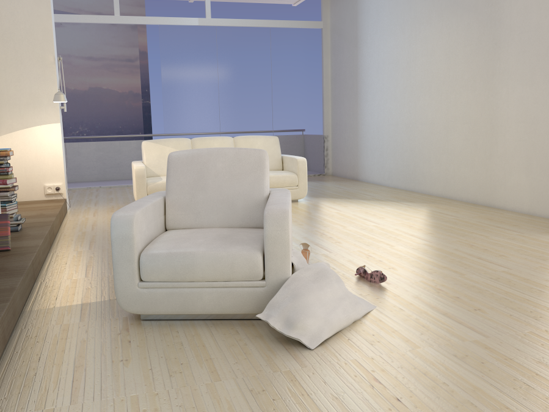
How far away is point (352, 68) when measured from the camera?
927 centimetres

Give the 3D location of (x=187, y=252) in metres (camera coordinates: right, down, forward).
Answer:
(-0.44, 0.24, 2.73)

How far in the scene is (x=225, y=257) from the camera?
2.72 m

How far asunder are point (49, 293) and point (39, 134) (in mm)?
3737

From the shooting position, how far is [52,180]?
658 centimetres

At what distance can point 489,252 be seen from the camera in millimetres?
4079

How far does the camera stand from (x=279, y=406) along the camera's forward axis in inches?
75.9

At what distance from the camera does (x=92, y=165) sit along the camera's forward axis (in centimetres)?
1020

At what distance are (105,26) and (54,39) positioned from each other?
896cm

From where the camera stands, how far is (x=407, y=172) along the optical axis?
7842 mm

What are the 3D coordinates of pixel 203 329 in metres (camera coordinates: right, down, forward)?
(-0.35, 0.61, 2.67)

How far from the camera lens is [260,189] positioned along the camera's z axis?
10.7 feet

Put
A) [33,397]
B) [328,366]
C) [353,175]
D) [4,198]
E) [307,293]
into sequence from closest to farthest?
[33,397] → [328,366] → [307,293] → [4,198] → [353,175]

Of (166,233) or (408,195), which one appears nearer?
(166,233)

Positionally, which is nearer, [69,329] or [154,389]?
[154,389]

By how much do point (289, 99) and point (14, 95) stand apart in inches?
199

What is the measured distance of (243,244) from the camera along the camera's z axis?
110 inches

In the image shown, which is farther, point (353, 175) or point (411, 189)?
point (353, 175)

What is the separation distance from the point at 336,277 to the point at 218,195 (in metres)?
0.88

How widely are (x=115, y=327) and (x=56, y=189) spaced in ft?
14.3

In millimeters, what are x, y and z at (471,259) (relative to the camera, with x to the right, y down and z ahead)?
(1404, 381, 3897)

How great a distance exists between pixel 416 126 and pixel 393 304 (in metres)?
5.00

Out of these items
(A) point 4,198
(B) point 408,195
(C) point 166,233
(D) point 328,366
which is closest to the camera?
(D) point 328,366
